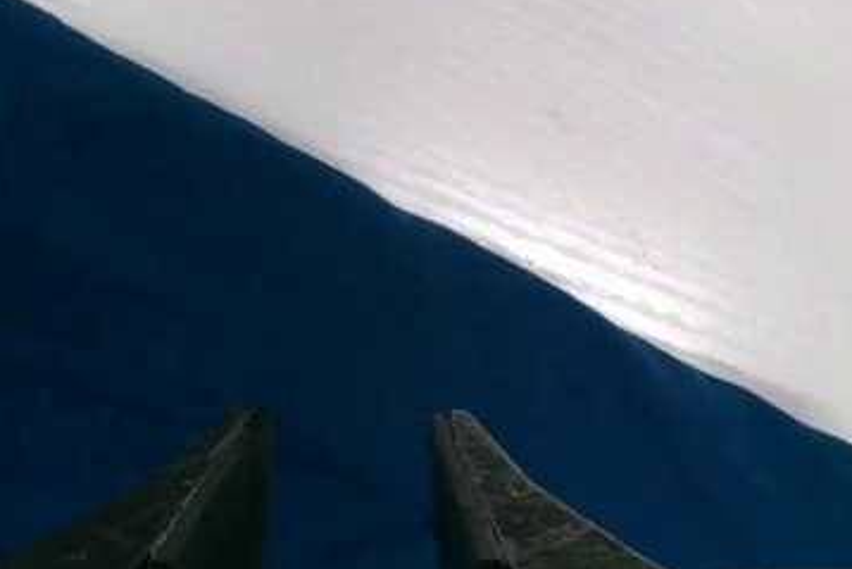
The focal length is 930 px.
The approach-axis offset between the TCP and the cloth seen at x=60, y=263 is 6 centimeters.
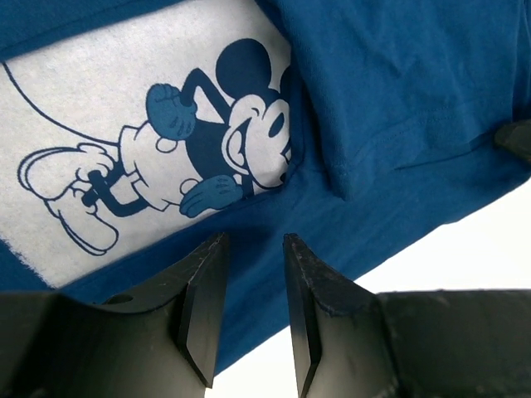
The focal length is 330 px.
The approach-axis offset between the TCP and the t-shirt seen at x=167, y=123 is 3 centimeters.
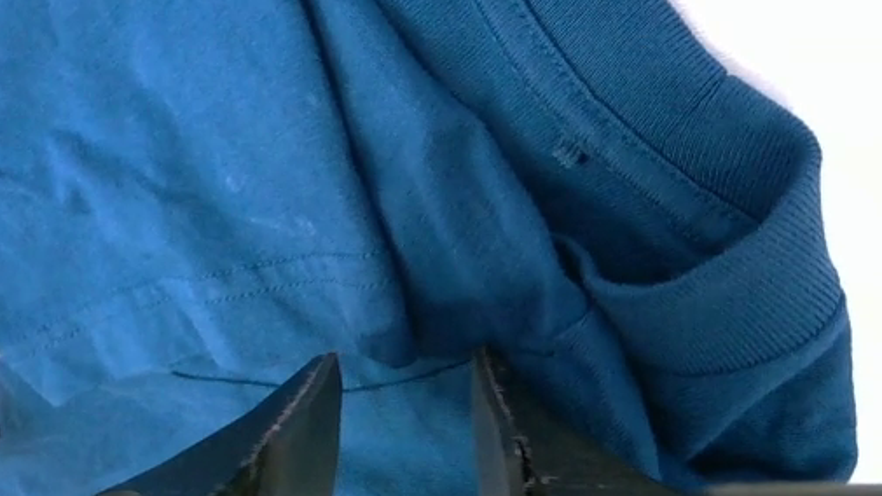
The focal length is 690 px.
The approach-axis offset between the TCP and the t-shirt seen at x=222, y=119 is 4 centimeters.
